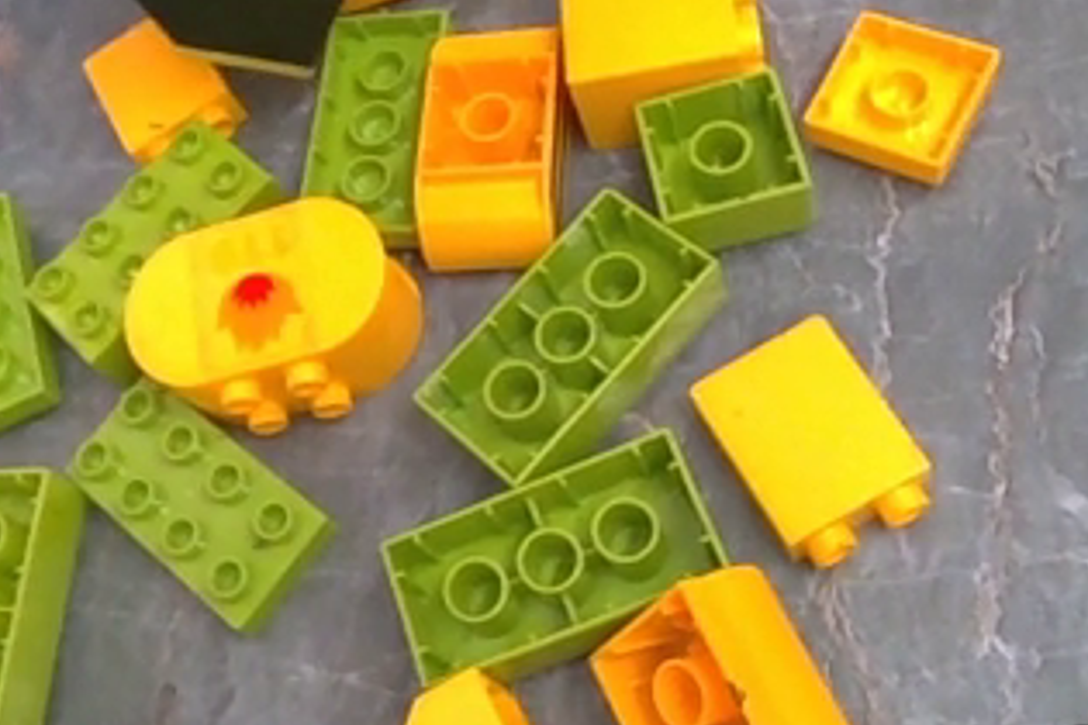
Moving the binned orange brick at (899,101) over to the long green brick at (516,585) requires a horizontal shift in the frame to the left.
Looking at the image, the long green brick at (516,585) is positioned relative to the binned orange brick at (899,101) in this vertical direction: down.
